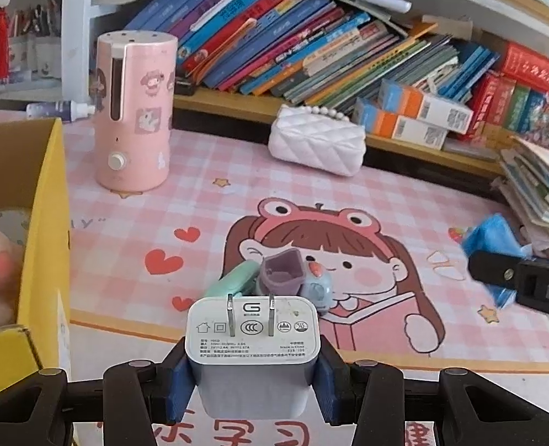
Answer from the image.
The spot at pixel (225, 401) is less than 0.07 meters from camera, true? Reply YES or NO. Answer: NO
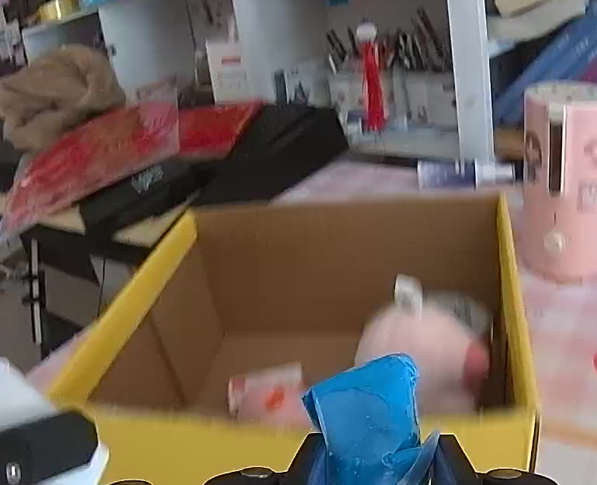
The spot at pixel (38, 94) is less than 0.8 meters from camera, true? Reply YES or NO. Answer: NO
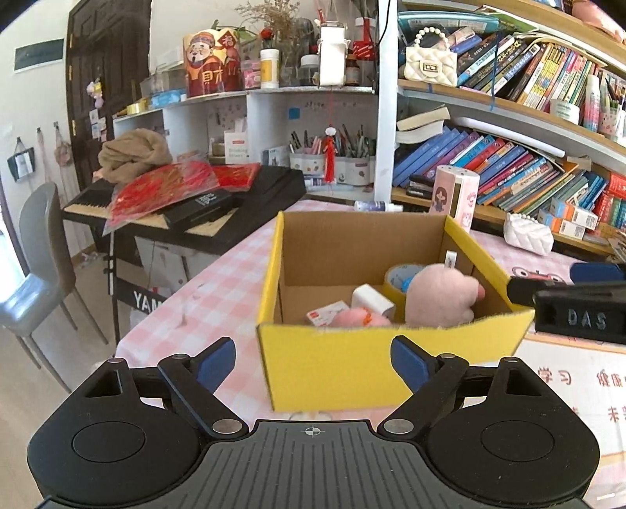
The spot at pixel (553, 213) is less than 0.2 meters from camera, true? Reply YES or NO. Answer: NO
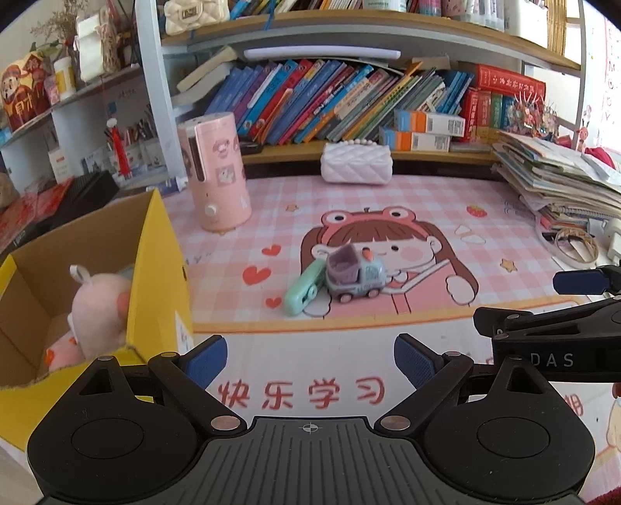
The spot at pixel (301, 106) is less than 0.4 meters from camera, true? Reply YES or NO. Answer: NO
